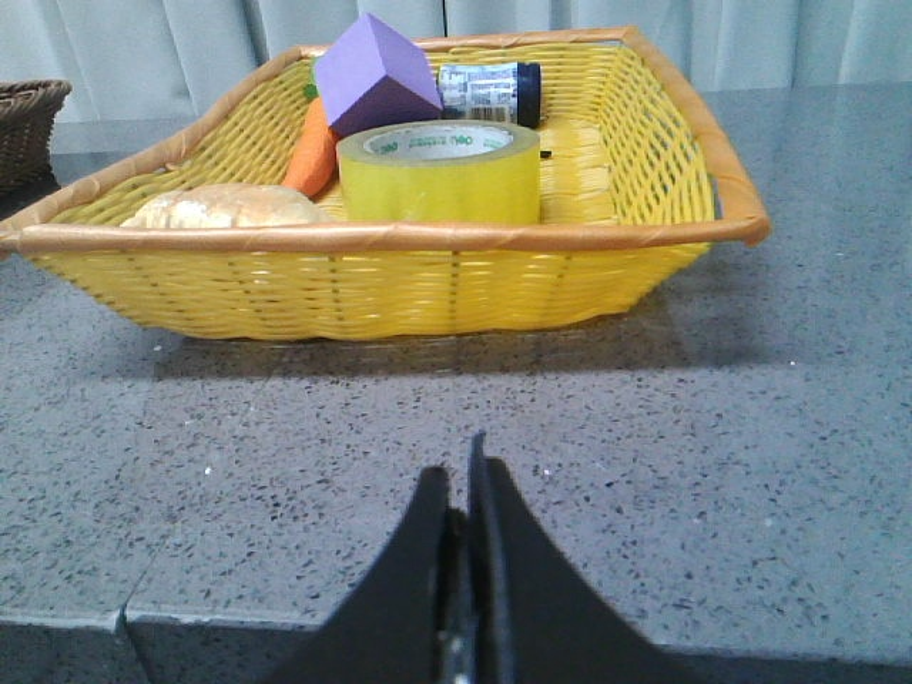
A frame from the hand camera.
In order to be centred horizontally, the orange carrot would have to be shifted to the right.
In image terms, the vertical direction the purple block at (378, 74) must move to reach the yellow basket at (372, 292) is down.
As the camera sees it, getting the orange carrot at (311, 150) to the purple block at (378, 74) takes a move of 4.6 cm right, 4.6 cm up and 1.1 cm back.
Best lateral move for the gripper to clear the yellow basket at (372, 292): right.
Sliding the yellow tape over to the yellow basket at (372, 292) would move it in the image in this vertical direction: down.
